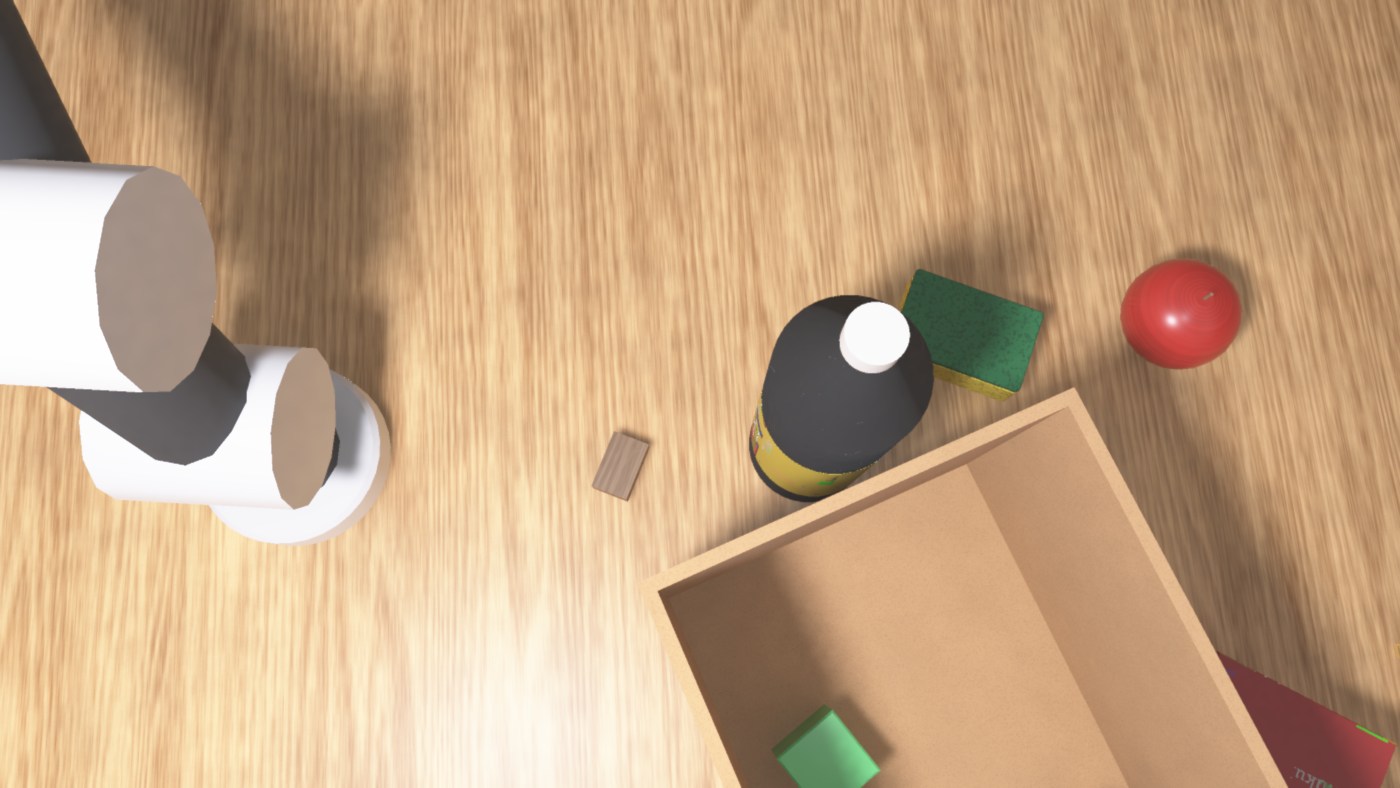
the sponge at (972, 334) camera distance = 75.3 centimetres
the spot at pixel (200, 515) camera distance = 76.3 centimetres
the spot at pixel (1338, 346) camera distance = 79.3 centimetres
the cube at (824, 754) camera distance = 67.9 centimetres
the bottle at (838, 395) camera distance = 50.8 centimetres
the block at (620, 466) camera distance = 75.6 centimetres
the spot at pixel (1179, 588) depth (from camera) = 53.7 centimetres
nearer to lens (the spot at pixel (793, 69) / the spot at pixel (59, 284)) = The spot at pixel (59, 284)
